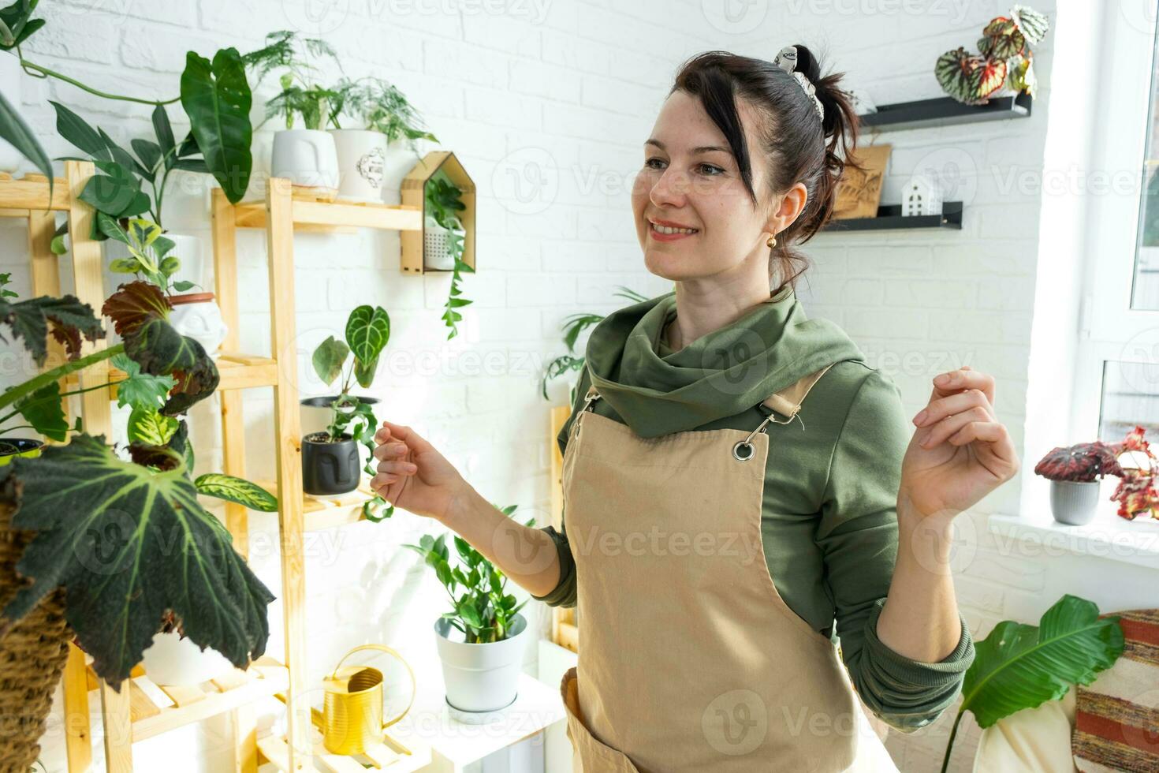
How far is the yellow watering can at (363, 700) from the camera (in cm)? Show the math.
Edges: (363, 644), (363, 755)
Real size ≈ 22.7 cm
Size in the image = 755 − 644 = 111 px
Focal length ≈ 830 px
Distance = focal length × real size / size in the image = 830 × 22.7 / 111 = 169.7 cm
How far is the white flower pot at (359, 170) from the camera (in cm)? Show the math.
Edges: (359, 128), (359, 202)
Real size ≈ 14.3 cm
Size in the image = 202 − 128 = 74 px
Distance = focal length × real size / size in the image = 830 × 14.3 / 74 = 160.4 cm
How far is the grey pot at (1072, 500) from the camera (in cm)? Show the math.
Edges: (1050, 500), (1098, 500)
Real size ≈ 11.4 cm
Size in the image = 1098 − 1050 = 48 px
Distance = focal length × real size / size in the image = 830 × 11.4 / 48 = 197.1 cm
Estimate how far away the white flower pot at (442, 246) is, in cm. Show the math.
Edges: (431, 218), (431, 271)
Real size ≈ 12.0 cm
Size in the image = 271 − 218 = 53 px
Distance = focal length × real size / size in the image = 830 × 12.0 / 53 = 187.9 cm
